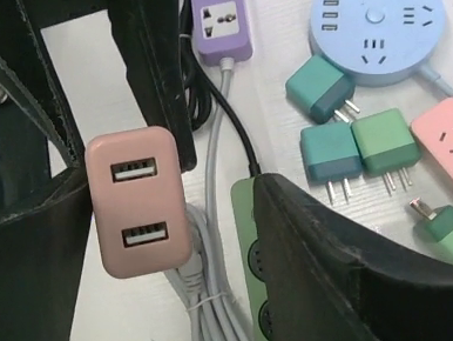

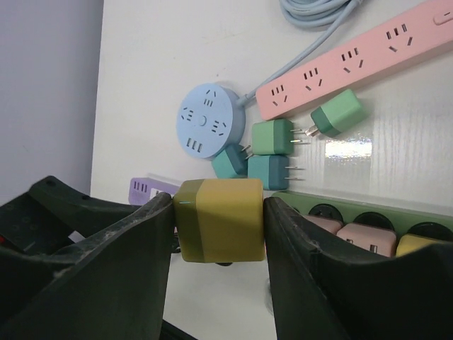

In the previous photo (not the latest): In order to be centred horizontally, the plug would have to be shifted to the right.
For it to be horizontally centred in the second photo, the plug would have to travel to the left.
